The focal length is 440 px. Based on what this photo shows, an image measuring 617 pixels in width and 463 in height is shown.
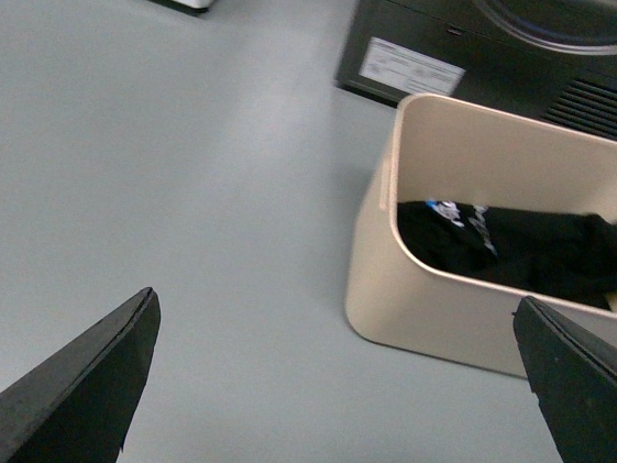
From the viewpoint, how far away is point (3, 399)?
2.54 inches

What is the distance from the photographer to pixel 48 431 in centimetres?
6.2

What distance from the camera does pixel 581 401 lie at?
8.2 cm

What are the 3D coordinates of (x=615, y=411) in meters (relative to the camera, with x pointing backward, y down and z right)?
(-0.075, 0.030, 0.051)

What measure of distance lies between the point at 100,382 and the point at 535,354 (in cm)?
8.6

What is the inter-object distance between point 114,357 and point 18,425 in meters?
0.020

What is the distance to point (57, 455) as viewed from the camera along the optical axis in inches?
2.57

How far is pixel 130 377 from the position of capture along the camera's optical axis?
86 millimetres

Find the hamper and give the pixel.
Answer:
(403, 285)

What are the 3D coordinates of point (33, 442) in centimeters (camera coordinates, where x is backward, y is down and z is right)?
(-5.9, 2.9, -3.8)

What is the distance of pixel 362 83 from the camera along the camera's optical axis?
0.883 meters

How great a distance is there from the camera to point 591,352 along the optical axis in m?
0.081

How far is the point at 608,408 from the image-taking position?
0.077 meters
